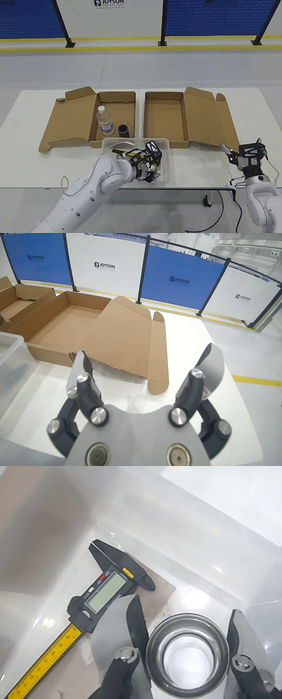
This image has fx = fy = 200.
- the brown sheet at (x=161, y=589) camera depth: 199 millimeters
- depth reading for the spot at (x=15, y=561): 167 millimeters
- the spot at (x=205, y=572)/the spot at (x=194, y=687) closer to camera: the spot at (x=194, y=687)
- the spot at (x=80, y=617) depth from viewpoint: 190 millimeters
